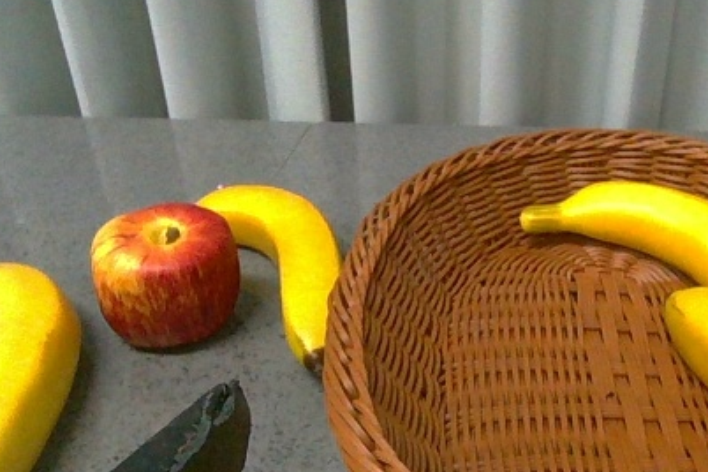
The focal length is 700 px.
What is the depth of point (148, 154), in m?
0.576
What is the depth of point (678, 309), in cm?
32.6
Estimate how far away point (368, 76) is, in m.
0.631
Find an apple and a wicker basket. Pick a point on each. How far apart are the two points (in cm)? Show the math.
Apple: at (164, 258), depth ≈ 33.8 cm
Wicker basket: at (525, 428), depth ≈ 29.6 cm
Difference across the image ≈ 18.4 cm
Depth difference = 33.8 - 29.6 = 4.2 cm
Total distance = sqrt(difference across the image^2 + depth difference^2) = sqrt(18.4^2 + 4.2^2) = 18.9 cm
